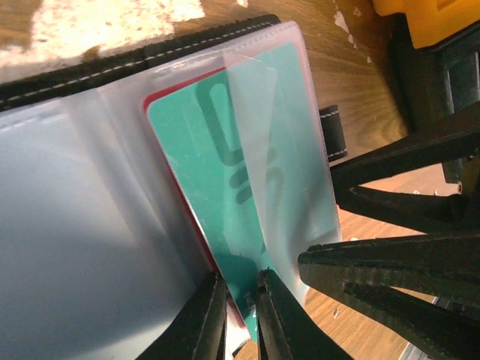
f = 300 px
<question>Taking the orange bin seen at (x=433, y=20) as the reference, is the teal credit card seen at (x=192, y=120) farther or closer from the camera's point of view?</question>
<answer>Closer</answer>
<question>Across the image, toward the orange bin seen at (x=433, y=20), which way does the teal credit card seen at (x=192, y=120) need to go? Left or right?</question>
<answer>Right</answer>
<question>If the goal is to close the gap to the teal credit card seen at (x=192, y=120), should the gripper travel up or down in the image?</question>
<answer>Up</answer>
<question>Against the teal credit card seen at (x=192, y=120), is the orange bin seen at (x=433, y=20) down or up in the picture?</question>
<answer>Up</answer>
